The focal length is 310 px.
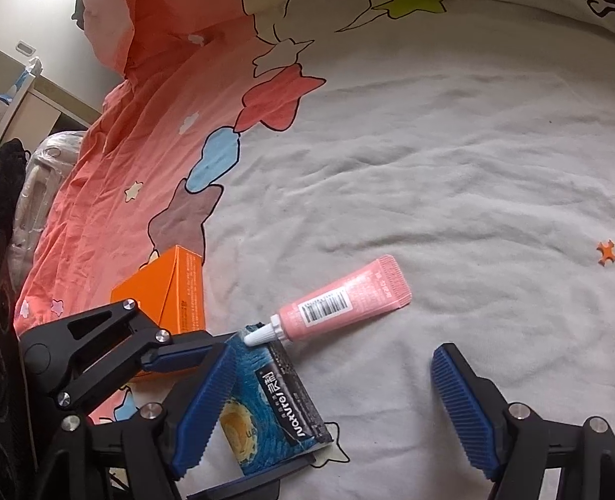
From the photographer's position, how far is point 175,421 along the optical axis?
2.74 inches

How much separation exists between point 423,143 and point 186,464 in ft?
0.553

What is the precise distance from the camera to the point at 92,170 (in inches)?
16.82

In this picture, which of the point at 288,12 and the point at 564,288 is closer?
the point at 564,288

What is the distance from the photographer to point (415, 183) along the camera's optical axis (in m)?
0.142

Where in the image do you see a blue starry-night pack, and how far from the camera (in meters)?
[277,405], 0.115 meters

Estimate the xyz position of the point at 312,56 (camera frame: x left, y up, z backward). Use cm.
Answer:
(-0.1, 16.5, -22.3)

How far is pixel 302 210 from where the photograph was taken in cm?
17.1

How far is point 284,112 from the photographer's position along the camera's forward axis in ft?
0.692

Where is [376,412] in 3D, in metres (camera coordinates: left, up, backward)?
(-0.029, -0.070, -0.117)

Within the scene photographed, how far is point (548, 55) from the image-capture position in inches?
4.69

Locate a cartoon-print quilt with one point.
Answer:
[332,1]

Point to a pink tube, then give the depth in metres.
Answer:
(346, 302), 0.131 metres

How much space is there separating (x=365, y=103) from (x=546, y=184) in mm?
117

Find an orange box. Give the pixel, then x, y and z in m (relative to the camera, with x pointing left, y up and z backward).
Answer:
(166, 290), at (0.088, -0.024, -0.177)

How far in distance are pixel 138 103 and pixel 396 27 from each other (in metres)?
0.363

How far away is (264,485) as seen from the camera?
0.324 feet

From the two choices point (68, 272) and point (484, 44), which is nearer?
point (484, 44)

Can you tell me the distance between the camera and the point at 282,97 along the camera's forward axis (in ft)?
0.718

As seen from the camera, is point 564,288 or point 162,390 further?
point 162,390

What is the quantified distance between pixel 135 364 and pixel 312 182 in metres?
0.137
